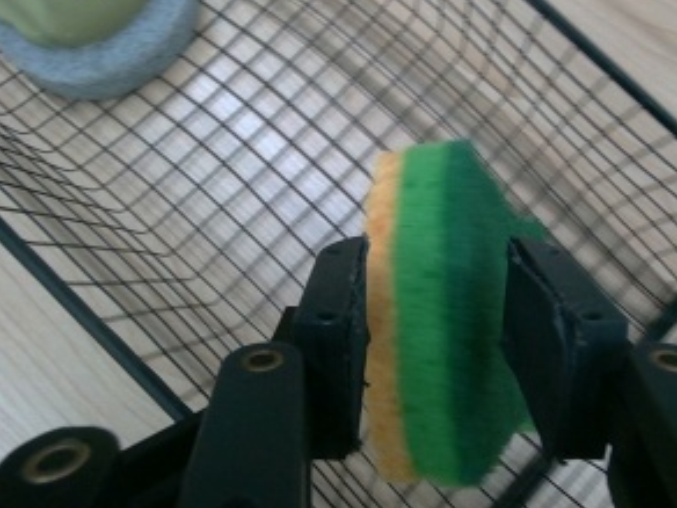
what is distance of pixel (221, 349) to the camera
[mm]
Pixel (221, 349) sits about 202 millimetres away.
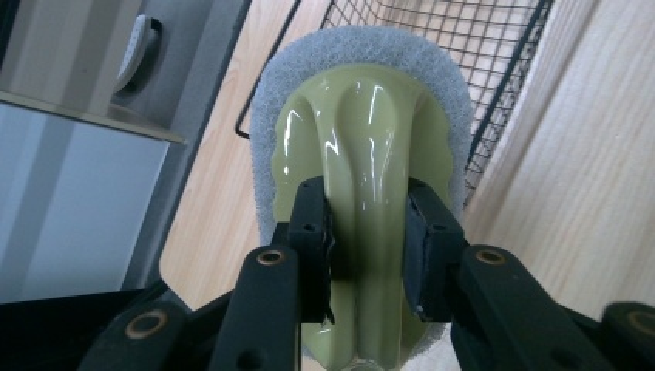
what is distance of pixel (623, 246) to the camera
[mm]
Pixel (623, 246) sits about 212 millimetres away.
